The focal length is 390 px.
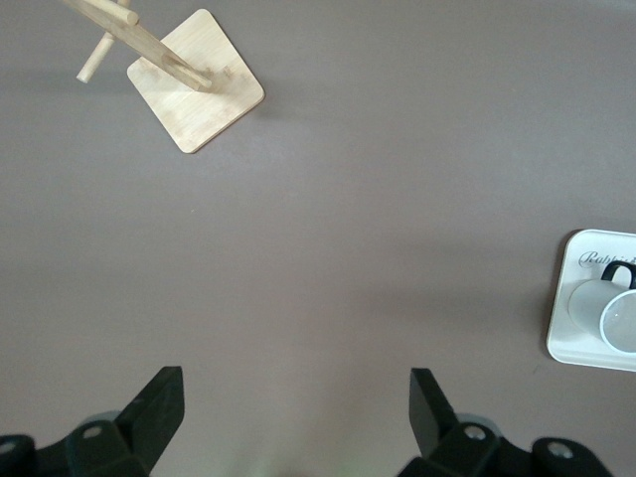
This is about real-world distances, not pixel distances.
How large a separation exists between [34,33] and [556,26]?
80.2 cm

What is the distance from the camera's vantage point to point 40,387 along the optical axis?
27.00 inches

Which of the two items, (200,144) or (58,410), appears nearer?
(200,144)

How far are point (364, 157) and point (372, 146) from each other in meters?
0.021

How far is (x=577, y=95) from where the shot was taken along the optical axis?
1.892 feet

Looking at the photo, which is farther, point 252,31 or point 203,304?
point 203,304

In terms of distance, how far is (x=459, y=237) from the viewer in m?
0.615

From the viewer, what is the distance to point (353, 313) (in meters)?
0.640

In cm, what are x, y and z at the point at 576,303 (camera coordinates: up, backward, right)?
(-9.5, -59.4, 39.8)

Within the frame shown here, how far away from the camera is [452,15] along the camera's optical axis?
0.570 metres

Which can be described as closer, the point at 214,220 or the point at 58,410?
the point at 214,220

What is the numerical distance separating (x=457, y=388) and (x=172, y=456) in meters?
0.522

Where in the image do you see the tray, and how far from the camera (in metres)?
(563,344), 0.624 metres

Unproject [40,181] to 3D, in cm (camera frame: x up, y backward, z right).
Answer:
(10.2, -63.5, -46.8)

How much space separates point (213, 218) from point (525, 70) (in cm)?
53.5

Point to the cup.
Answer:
(608,310)

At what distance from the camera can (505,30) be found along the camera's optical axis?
1.868ft

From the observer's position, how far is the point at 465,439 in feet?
0.332

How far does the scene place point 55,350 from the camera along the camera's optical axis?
2.214 feet
